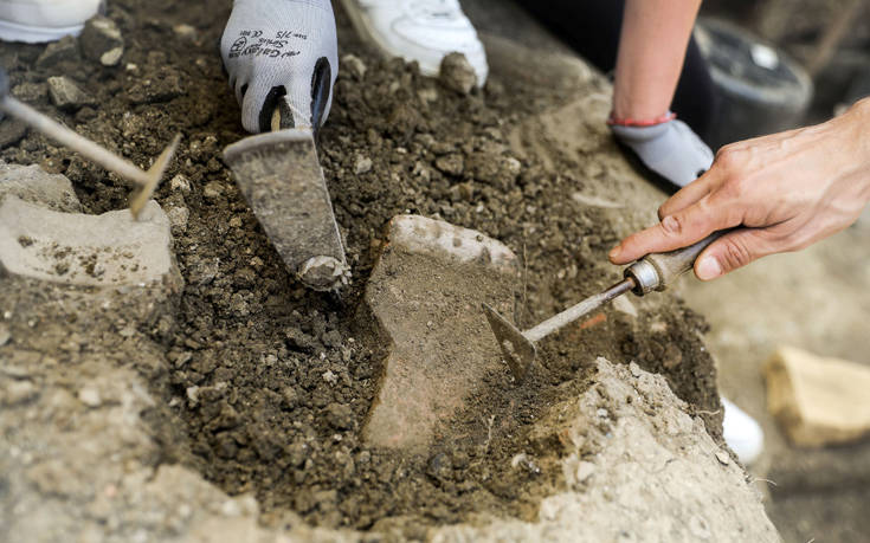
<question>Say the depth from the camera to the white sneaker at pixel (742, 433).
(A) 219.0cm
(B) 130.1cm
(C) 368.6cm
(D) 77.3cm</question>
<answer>(D) 77.3cm</answer>
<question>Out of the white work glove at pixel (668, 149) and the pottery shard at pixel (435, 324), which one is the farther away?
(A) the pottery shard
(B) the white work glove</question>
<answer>(B) the white work glove</answer>
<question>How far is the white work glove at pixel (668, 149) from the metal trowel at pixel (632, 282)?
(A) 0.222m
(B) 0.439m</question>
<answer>(A) 0.222m</answer>
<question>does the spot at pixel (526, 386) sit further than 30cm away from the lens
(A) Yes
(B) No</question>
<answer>(A) Yes</answer>
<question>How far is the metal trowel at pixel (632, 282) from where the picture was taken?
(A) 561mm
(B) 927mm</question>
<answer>(A) 561mm</answer>
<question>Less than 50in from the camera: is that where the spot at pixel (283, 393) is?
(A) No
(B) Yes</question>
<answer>(B) Yes</answer>
